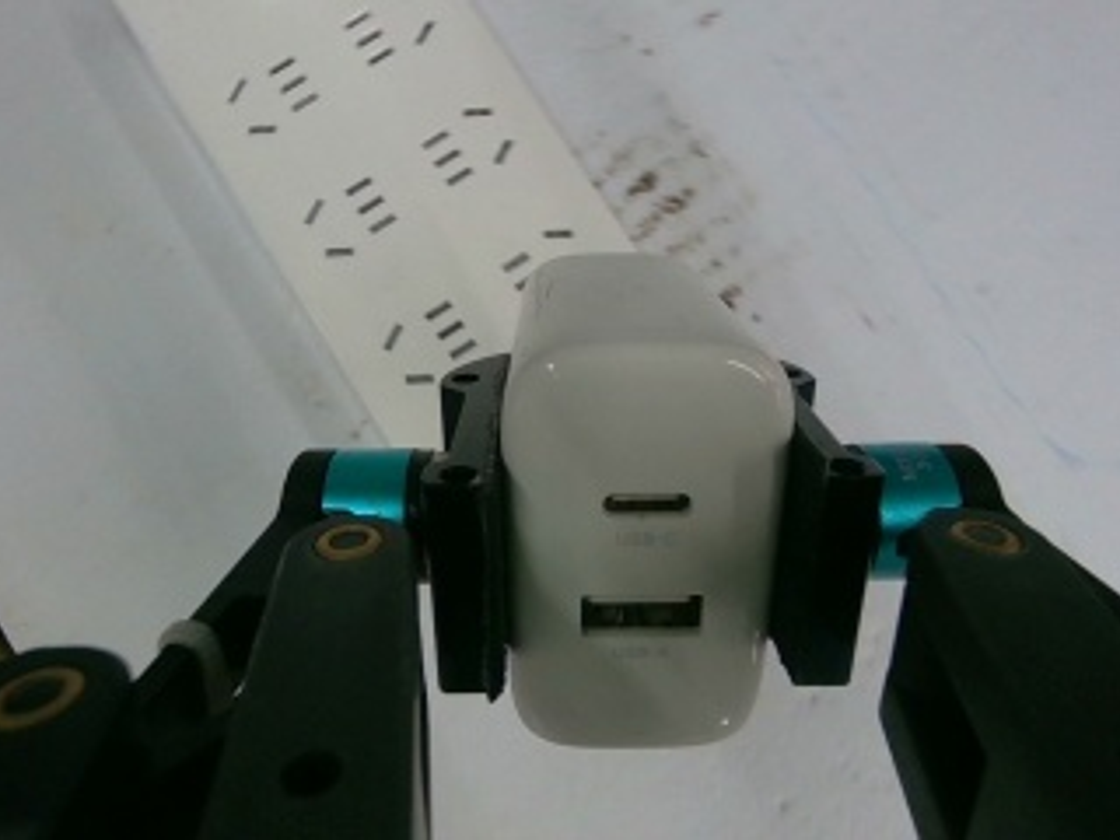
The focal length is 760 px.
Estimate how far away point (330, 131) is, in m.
0.212
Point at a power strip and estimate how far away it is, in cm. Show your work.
Pixel: (372, 131)
Opposite edges: (259, 233), (511, 70)
Apparent span = sqrt((511 - 259)^2 + (233 - 70)^2) = 300 px
Actual span: about 8.4 cm
Depth = focal length * actual span / apparent span = 760 * 8.4 / 300 = 21.3 cm
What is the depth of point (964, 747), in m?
0.065
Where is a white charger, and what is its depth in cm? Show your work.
Pixel: (645, 428)
Opposite edges: (509, 500), (778, 500)
Apparent span = 778 - 509 = 269 px
Actual span: about 3.1 cm
Depth = focal length * actual span / apparent span = 760 * 3.1 / 269 = 8.8 cm
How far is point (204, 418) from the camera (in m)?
0.233
